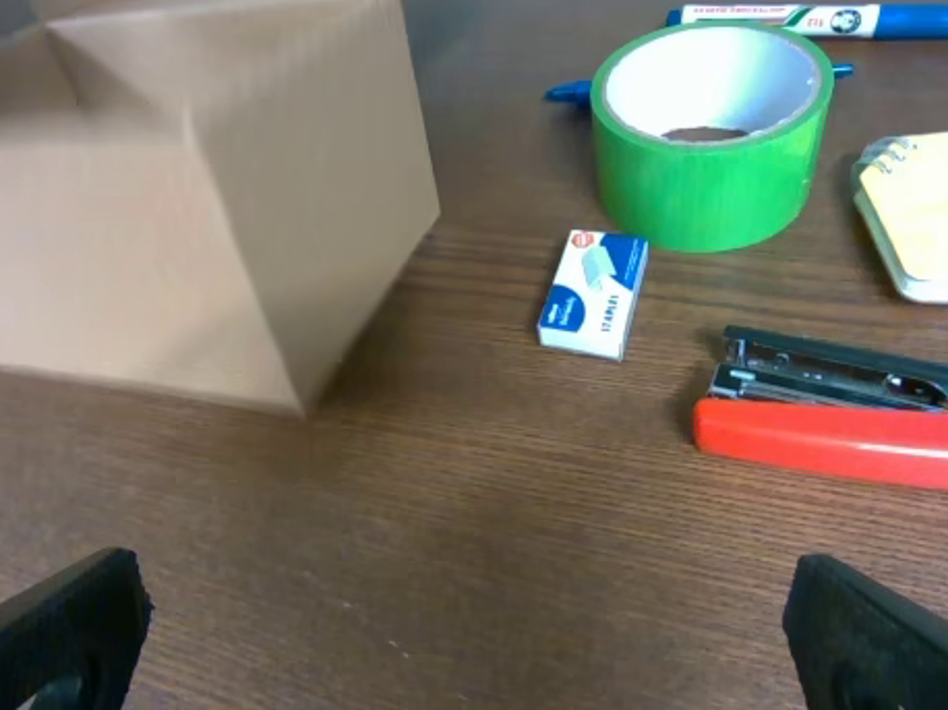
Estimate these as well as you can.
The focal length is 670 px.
Width across the green tape roll, please. Measure in millimeters.
83 millimetres

In the actual world, the blue marker @ [868, 19] is how far from the green tape roll @ [706, 195], in millimeters?
165 millimetres

which one closer to camera, the green tape roll or the blue marker @ [868, 19]?
the green tape roll

